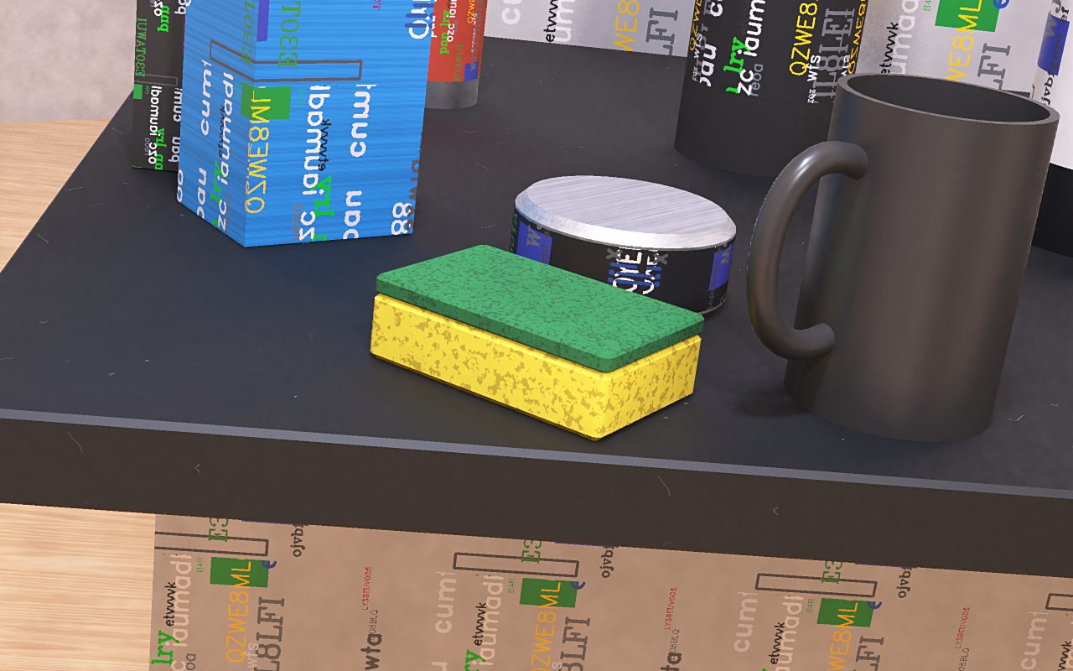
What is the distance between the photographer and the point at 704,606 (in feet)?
4.317

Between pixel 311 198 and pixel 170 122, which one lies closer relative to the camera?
pixel 311 198

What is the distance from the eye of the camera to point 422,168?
78.6cm

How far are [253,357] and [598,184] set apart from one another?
0.587 feet

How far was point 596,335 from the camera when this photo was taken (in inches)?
20.02

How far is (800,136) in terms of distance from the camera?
2.773 feet

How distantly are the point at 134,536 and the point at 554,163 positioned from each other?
1.415 meters

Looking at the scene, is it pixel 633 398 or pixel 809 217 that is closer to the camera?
pixel 633 398

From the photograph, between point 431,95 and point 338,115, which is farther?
point 431,95

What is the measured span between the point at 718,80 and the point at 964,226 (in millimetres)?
351

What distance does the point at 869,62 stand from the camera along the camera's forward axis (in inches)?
46.17

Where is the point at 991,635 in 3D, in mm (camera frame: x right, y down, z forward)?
(368, 242, 1345)

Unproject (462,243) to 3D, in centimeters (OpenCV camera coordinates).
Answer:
(-3.0, -3.8, 68.0)

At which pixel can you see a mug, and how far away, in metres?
[905,253], 0.515 metres

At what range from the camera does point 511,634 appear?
1.312m

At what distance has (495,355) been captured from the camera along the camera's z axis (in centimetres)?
51.6

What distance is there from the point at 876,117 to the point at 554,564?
82.4cm

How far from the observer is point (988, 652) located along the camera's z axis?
1.350m
